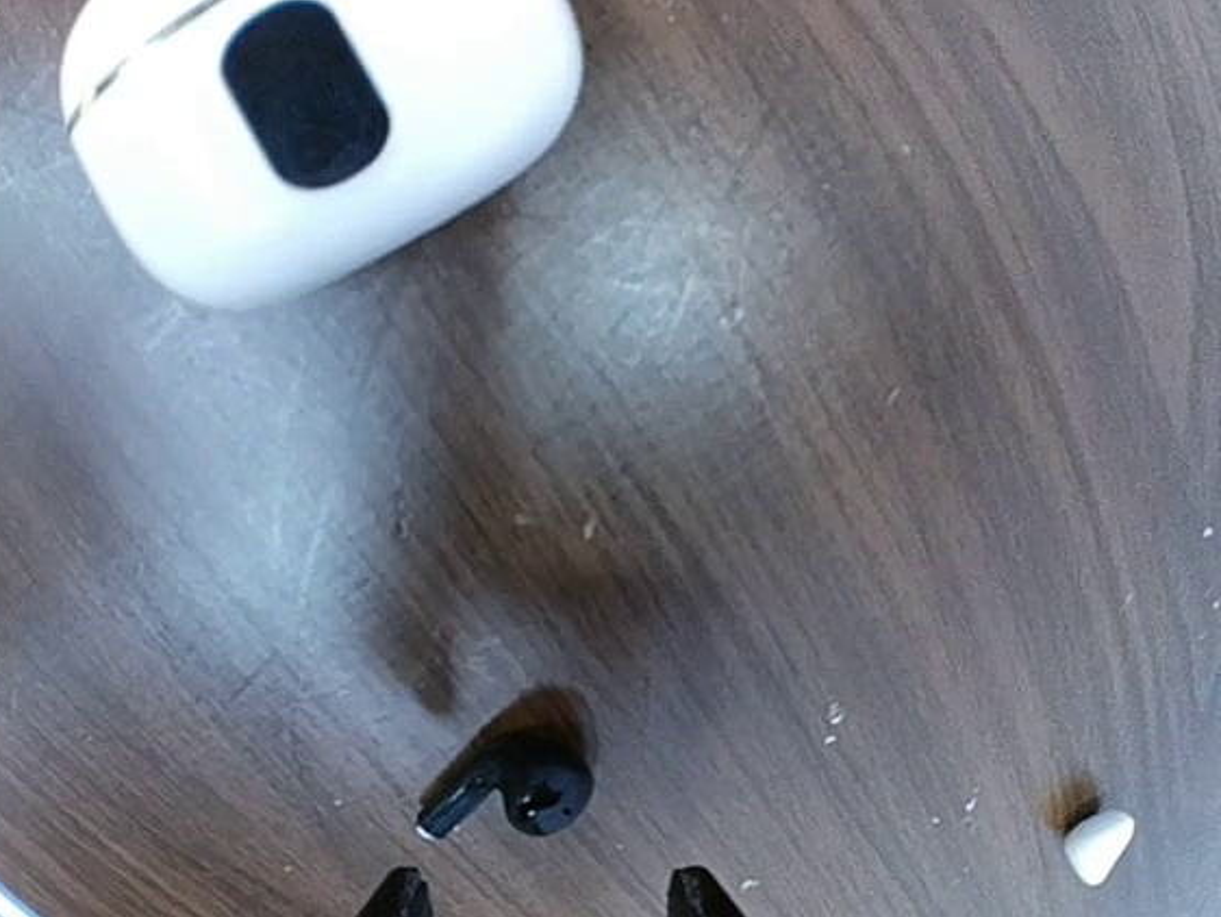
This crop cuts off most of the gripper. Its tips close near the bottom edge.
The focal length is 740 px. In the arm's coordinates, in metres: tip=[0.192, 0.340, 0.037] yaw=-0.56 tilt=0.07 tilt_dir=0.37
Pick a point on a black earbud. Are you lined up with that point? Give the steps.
Black earbud: pixel (542, 779)
Where the gripper would land: (542, 810)
Error right in the image ≈ 0.000 m
Error up in the image ≈ 0.006 m
Image right, in the arm's axes = (cos(yaw), sin(yaw)) = (cos(-0.56), sin(-0.56)) = (0.847, -0.531)
Image up, in the arm's axes = (-sin(yaw), cos(yaw)) = (0.531, 0.847)
Move = error right × image right + error up × image up = 0.000 × (0.847, -0.531) + 0.006 × (0.531, 0.847) = (0.003, 0.005) m
Target = tip + move = (0.192, 0.340) + (0.003, 0.005) = (0.195, 0.345) m
Distance to move = √(0.003² + 0.005²) = 0.006 m
Lined up (within 0.02 m)? 0.006 < 0.02, so yes
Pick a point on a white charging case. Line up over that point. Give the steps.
White charging case: pixel (268, 142)
Where the gripper would land: (542, 810)
Error right in the image ≈ -0.024 m
Error up in the image ≈ 0.096 m
Image right, in the arm's axes = (cos(yaw), sin(yaw)) = (cos(-0.56), sin(-0.56)) = (0.847, -0.531)
Image up, in the arm's axes = (-sin(yaw), cos(yaw)) = (0.531, 0.847)
Move = error right × image right + error up × image up = -0.024 × (0.847, -0.531) + 0.096 × (0.531, 0.847) = (0.031, 0.094) m
Target = tip + move = (0.192, 0.340) + (0.031, 0.094) = (0.223, 0.434) m
Distance to move = √(0.031² + 0.094²) = 0.099 m
Lined up before moving (within 0.02 m)? 0.099 ≥ 0.02, so no
